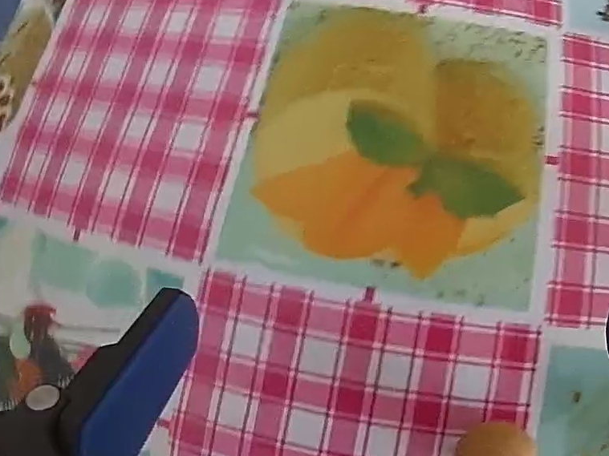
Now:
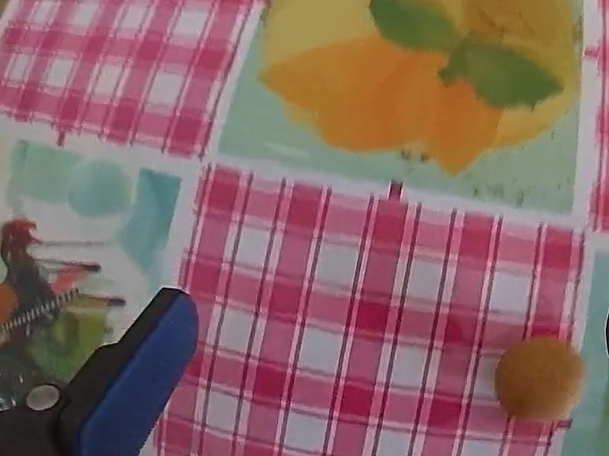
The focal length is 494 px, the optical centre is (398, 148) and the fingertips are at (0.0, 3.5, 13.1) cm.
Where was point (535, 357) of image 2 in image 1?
[494, 438]
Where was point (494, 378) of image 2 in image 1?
[456, 455]
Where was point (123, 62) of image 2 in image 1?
[130, 168]
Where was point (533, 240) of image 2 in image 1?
[492, 335]
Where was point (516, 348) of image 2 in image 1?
[476, 430]
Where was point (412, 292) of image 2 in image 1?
[383, 381]
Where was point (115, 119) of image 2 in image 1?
[125, 221]
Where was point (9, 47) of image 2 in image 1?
[25, 144]
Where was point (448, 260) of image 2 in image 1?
[416, 353]
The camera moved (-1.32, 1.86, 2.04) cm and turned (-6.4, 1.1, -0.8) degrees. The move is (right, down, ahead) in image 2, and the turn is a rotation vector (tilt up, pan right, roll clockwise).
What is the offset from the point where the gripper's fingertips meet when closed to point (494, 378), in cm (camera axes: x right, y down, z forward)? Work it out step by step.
Same point in image 1: (456, 455)
Lens distortion: significant, but it mostly cancels in the depth
Without the rotation = (456, 455) rotated by (6.4, -1.1, 0.8) degrees = (440, 383)
Disparity in x = 440 - 494 = -54 px
Pixels from centre = 440 - 398 = 42 px
Depth = (focal length · move right - pixels from centre · move ahead) / disparity = (494 · (-1.32) - 42 · 2.04) / (-54) = (-652.08 - 85.68) / (-54) = -737.76 / (-54) = 13.7 cm
Right of the camera ≈ 2.9 cm
Down from the camera ≈ 7.0 cm
Offset = (right, down, depth) - fingertips = (2.9, 7.0, 13.7) - (0.0, 3.5, 13.1) = (2.9, 3.5, 0.6) cm
Between the fingers? no
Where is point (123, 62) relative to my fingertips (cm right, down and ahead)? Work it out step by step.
Same point in image 1: (130, 168)
Lens distortion: too large to triangulate
Estimated depth ≈ 16.1 cm
Right of the camera ≈ -10.2 cm
Down from the camera ≈ -3.2 cm
Offset = (right, down, depth) - fingertips = (-10.2, -3.2, 16.1) - (0.0, 3.5, 13.1) = (-10.2, -6.7, 3.0) cm
Between the fingers? no
